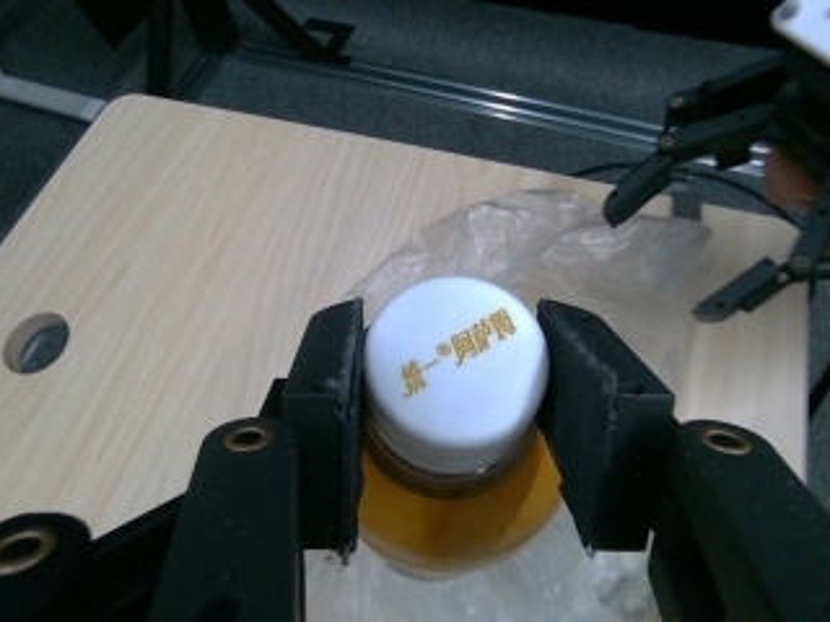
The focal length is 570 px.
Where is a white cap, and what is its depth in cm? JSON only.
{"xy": [452, 345], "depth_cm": 9.2}
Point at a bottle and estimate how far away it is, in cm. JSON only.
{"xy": [460, 472], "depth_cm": 9.1}
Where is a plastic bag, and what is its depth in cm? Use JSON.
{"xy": [530, 239], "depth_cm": 35.0}
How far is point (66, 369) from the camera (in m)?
0.404
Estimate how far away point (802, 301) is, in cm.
38.2
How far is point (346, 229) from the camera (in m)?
0.441
